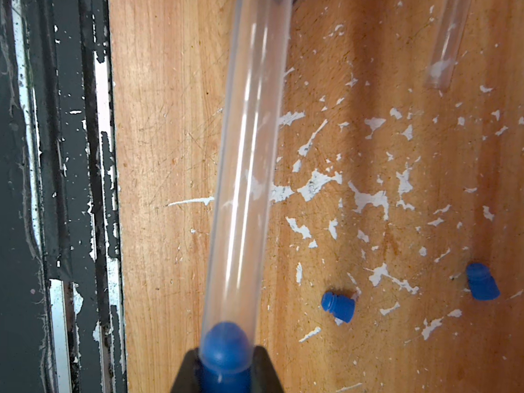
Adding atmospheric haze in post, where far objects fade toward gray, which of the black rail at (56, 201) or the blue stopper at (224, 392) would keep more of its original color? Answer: the blue stopper
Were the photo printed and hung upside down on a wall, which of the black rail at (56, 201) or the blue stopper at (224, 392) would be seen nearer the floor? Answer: the black rail
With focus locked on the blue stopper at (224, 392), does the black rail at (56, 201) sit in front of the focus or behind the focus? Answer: behind the focus
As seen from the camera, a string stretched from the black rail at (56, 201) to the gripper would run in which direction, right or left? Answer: right
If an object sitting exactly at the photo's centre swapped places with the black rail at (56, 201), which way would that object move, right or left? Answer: left
